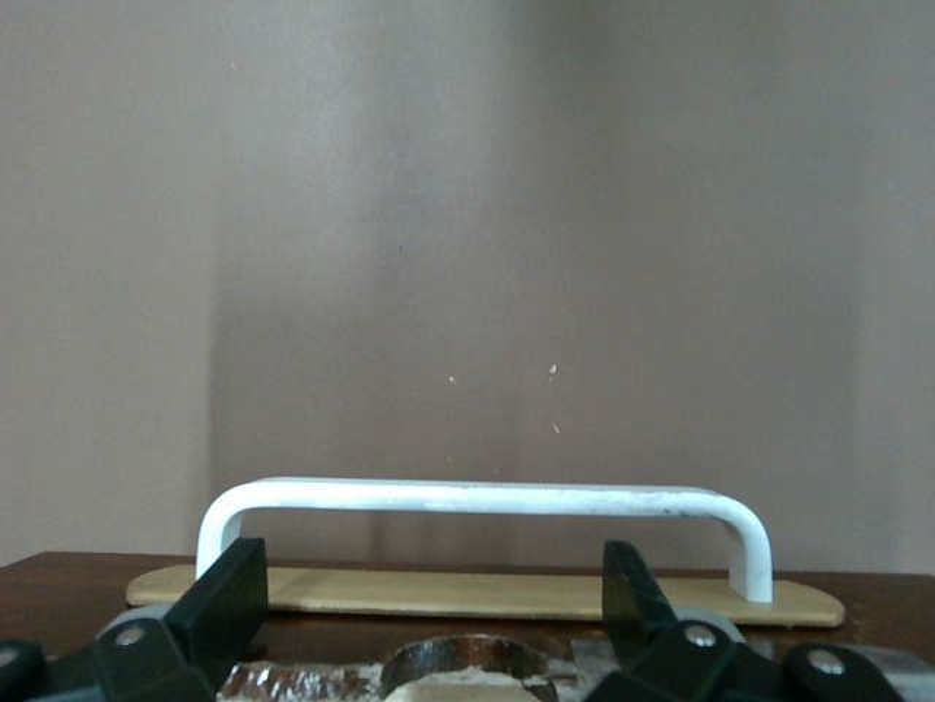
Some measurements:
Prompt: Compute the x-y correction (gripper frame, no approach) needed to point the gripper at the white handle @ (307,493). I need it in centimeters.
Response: 4.1 centimetres to the left / 1.9 centimetres up.

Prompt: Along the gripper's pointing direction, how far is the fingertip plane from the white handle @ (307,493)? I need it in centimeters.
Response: 1.4 centimetres.

